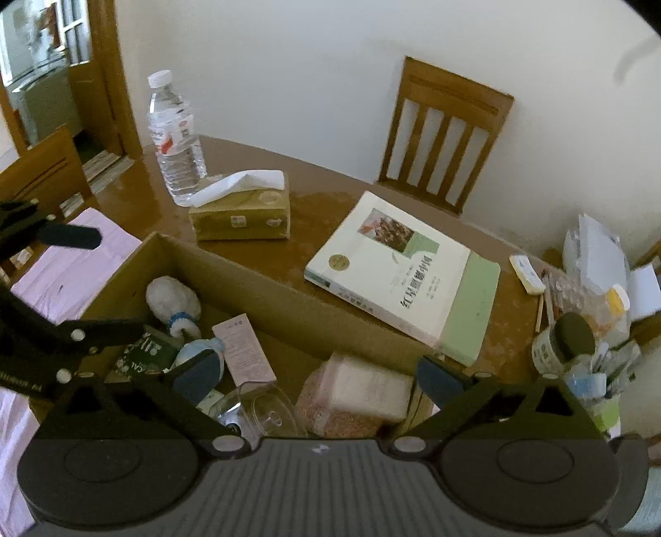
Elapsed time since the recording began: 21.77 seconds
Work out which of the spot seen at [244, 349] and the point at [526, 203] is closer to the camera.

spot seen at [244, 349]

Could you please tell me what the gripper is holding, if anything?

Nothing that can be seen.

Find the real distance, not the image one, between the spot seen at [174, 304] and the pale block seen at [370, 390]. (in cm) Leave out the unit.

19.8

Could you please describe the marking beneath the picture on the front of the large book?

There is a round gold-coloured emblem beneath the picture.

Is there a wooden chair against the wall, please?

Yes, a wooden chair stands against the wall.

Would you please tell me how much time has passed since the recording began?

21.77 seconds have passed since the recording began.

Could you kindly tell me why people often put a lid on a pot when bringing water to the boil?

A lid keeps the heat in, so the water boils sooner.

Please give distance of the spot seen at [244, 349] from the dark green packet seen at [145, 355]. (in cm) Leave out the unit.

10.1

